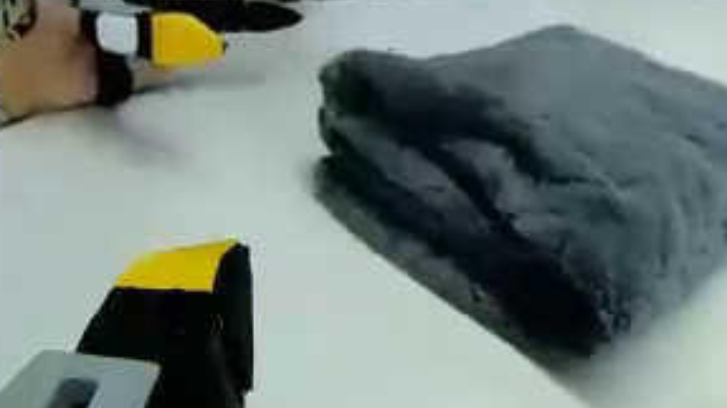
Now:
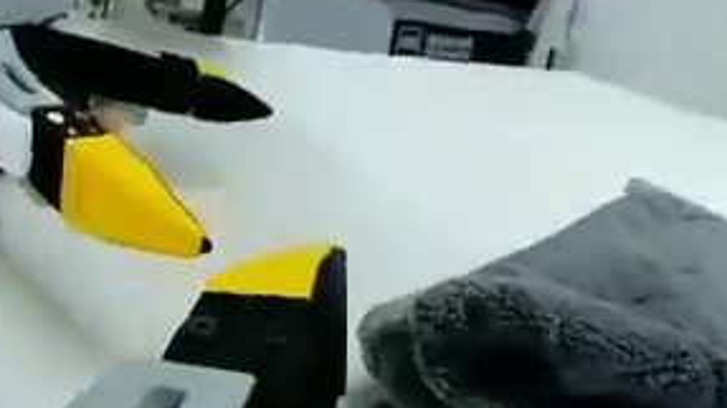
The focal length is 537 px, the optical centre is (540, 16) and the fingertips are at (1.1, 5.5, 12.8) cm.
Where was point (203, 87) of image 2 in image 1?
[251, 9]
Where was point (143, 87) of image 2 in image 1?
[212, 17]
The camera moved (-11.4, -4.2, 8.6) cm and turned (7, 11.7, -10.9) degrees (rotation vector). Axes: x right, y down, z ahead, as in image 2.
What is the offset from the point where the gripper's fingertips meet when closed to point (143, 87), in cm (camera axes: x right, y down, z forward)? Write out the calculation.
Same point in image 1: (212, 17)
Lens distortion: too large to triangulate
Depth ~ 20.9 cm
Right of the camera ~ -19.6 cm
Down from the camera ~ 3.5 cm
From the fingertips = (right, down, depth) - fingertips = (-19.6, 3.5, 20.9) - (1.1, 5.5, 12.8) = (-20.7, -2.0, 8.1) cm
Between the fingers? no
